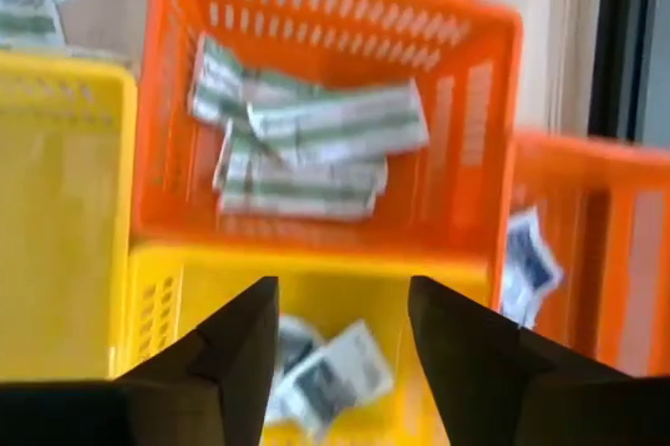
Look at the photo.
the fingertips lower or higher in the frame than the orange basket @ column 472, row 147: lower
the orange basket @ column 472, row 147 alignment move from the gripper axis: 6.5 centimetres right, then 2.2 centimetres up
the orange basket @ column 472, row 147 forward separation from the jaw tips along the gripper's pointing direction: 9.5 centimetres
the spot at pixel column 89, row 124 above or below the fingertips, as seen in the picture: above
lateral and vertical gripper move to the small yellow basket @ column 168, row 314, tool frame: 7.8 centimetres left, then 5.3 centimetres down
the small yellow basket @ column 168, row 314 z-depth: 19.1 centimetres
